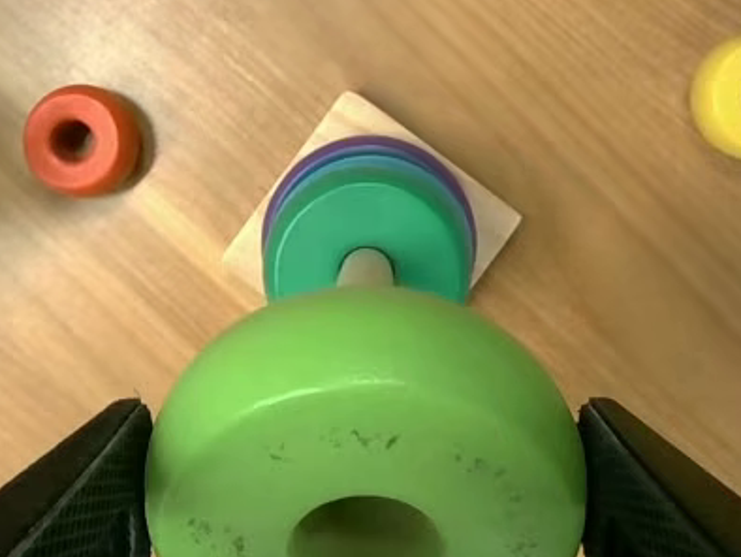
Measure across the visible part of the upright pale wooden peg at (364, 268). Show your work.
True span ≈ 1.3 cm
Endpoints: (341, 268), (392, 268)
Span in pixels = 392 - 341 = 51 px
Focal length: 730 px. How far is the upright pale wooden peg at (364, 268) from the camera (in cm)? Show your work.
Distance = focal length * true span / span in pixels = 730 * 1.3 / 51 = 18.6 cm
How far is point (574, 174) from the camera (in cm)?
29.6
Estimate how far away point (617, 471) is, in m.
0.079
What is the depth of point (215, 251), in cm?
29.9
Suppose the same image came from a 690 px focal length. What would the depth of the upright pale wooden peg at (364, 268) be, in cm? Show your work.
Distance = focal length * true span / span in pixels = 690 * 1.3 / 51 = 17.6 cm
